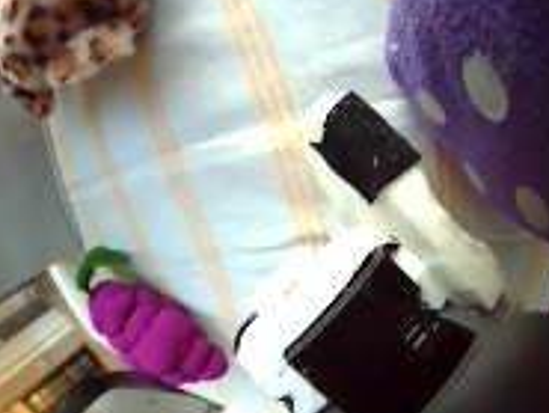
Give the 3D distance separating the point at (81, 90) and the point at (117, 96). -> 4.6 cm
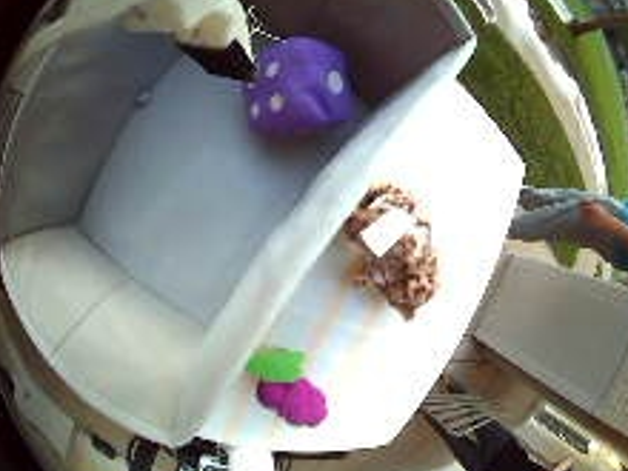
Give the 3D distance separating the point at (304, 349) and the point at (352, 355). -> 7.3 cm
